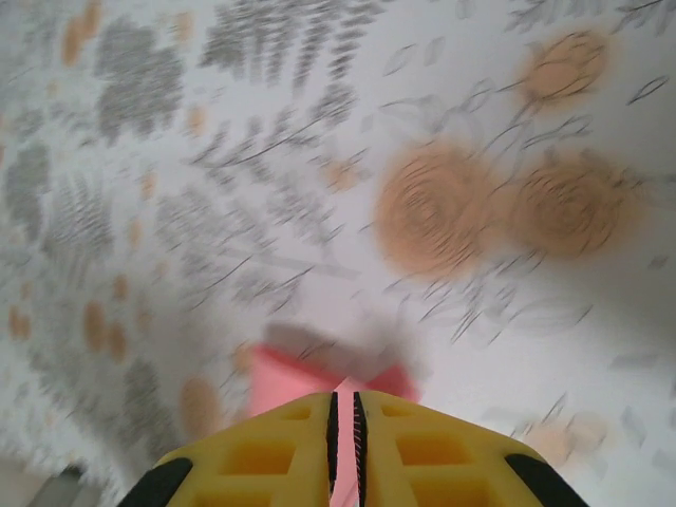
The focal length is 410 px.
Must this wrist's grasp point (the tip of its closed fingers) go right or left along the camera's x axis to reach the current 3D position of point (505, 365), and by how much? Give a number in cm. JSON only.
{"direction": "right", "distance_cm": 4.9}

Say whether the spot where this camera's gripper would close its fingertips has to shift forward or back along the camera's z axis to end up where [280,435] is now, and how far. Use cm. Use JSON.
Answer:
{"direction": "back", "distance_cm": 2.2}

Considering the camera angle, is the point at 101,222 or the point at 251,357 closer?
the point at 251,357

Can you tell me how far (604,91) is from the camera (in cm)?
10.9

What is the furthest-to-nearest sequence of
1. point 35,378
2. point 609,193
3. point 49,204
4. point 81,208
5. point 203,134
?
point 35,378 > point 49,204 > point 81,208 > point 203,134 > point 609,193

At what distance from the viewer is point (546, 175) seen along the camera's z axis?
0.12 meters

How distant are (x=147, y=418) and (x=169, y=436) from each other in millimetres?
27

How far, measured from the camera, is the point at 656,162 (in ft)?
0.34

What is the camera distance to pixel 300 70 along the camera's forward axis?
0.18 metres

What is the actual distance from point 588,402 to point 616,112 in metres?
0.08

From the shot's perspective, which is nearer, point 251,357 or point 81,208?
point 251,357

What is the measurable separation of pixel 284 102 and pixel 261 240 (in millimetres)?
63

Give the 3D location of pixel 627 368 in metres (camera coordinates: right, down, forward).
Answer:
(0.075, 0.030, 0.106)

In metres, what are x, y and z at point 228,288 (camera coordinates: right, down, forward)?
(-0.057, 0.018, 0.211)

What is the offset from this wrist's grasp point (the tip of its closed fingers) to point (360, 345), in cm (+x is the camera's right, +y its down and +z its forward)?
(0.6, 0.0, 6.6)

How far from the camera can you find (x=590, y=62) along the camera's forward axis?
111mm

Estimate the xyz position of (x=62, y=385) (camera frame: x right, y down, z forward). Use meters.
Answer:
(-0.245, 0.116, 0.359)

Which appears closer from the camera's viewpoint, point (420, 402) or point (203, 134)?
point (420, 402)

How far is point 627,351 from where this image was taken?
0.349 feet

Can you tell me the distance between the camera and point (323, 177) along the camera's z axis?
0.561 feet

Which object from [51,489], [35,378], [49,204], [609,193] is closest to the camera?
[609,193]

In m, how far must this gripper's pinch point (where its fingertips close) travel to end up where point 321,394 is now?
0.01

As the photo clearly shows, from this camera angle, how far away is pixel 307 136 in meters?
0.18

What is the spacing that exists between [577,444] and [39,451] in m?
0.48

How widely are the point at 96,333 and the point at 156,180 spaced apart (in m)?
0.14

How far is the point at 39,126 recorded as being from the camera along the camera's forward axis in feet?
1.30

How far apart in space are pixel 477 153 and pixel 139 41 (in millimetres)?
250
